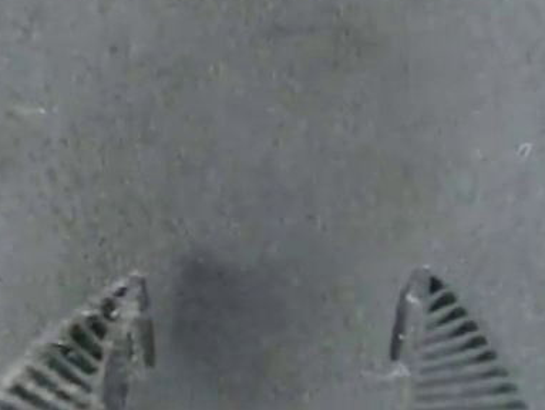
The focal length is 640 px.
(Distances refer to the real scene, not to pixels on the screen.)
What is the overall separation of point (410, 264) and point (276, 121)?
43 mm

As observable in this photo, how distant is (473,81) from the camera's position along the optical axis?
0.144 m

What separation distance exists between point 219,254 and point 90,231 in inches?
1.07

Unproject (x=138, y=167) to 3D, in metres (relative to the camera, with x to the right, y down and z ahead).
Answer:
(-0.027, -0.008, 0.129)

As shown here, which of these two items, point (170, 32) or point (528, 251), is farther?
point (528, 251)

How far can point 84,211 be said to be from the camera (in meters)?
0.127

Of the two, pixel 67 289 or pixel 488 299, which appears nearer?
pixel 67 289

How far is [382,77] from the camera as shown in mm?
139

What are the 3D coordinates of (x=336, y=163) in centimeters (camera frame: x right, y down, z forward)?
(1.3, -0.9, 13.9)

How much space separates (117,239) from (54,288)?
1.6 centimetres

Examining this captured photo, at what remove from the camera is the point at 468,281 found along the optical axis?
0.148 m

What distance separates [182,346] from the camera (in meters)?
0.135

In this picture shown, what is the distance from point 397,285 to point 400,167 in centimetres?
2.6

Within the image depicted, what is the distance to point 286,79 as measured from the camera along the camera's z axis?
5.29 inches

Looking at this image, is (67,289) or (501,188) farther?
(501,188)

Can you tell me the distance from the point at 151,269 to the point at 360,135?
0.171ft

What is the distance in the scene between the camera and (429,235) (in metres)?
0.145

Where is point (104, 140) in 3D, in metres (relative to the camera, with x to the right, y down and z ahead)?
(-0.034, -0.013, 0.127)

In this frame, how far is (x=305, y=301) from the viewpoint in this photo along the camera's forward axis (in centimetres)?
14.0

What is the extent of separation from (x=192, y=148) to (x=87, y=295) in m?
0.037

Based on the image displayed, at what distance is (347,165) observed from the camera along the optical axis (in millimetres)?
139
